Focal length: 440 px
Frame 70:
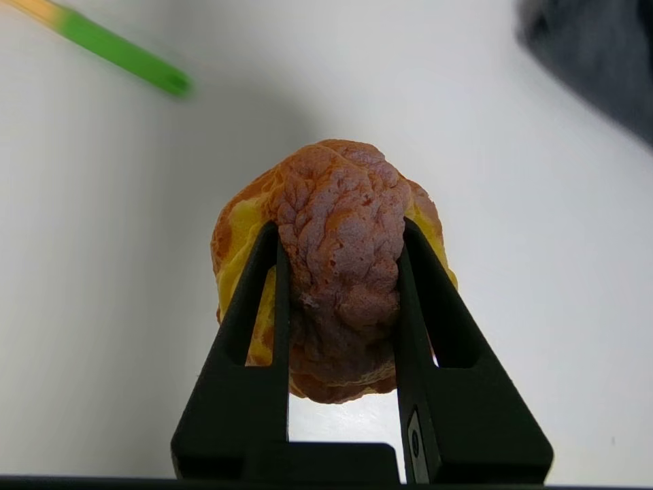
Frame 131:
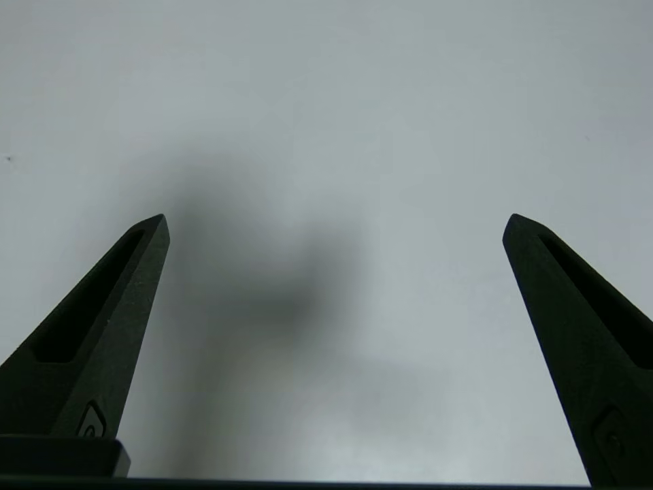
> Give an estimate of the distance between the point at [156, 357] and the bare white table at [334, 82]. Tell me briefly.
Looks like 0.233 metres.
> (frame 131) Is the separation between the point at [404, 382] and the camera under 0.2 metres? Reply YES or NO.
NO
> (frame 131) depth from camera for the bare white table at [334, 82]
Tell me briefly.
0.336 metres from the camera.
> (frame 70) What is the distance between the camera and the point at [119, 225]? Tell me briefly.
0.260 metres, roughly.
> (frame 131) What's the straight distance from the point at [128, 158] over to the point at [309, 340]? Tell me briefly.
My estimate is 0.178 metres.
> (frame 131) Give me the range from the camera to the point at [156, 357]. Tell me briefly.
Close to 0.267 metres.
